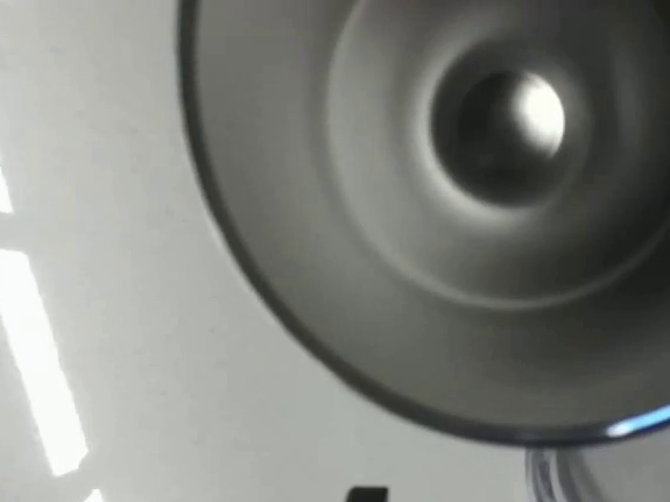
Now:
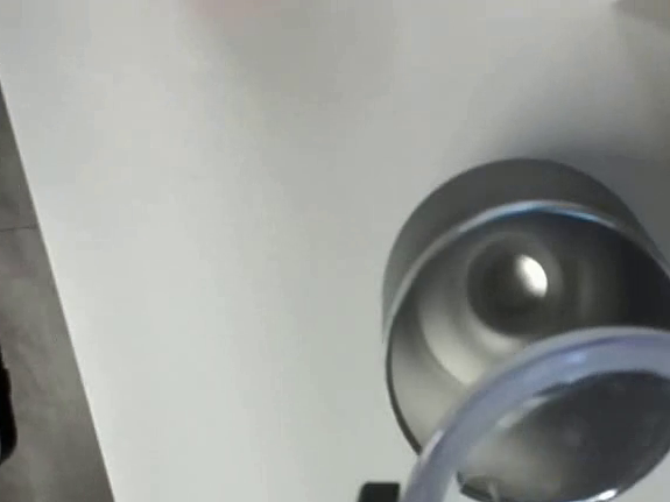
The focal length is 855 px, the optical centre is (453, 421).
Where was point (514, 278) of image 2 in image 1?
[509, 120]
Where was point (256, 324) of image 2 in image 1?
[116, 245]
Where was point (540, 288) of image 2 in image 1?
[550, 136]
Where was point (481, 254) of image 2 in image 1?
[454, 67]
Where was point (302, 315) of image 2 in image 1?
[185, 225]
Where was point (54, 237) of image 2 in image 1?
out of view
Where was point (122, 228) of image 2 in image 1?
out of view
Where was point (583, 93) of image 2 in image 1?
out of view
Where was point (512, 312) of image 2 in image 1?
[509, 175]
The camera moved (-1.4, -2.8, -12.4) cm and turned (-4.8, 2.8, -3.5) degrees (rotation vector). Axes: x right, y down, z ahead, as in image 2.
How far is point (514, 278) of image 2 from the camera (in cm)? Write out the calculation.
In image 1: (509, 120)
Lens distortion: small
With the camera's turn undone = (509, 120) rotated by (4.8, -2.8, 3.5) degrees = (489, 41)
Shift in y = 41 - 278 = -237 px
Pixels from centre = 41 - 421 = -380 px
Depth = (focal length * move down - pixels from centre * move ahead) / shift = (855 * (-2.8) - (-380) * (-12.4)) / (-237) = (-2394 - 4712) / (-237) = -7106 / (-237) = 30.0 cm
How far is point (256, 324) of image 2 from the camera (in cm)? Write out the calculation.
In image 1: (116, 245)
Lens distortion: small
With the camera's turn undone = (116, 245) rotated by (4.8, -2.8, 3.5) degrees = (73, 142)
Shift in x = 73 - 256 = -183 px
Pixels from centre = 73 - 453 = -380 px
Depth = (focal length * move right - pixels from centre * move ahead) / shift = (855 * (-1.4) - (-380) * (-12.4)) / (-183) = (-1197 - 4712) / (-183) = -5909 / (-183) = 32.3 cm
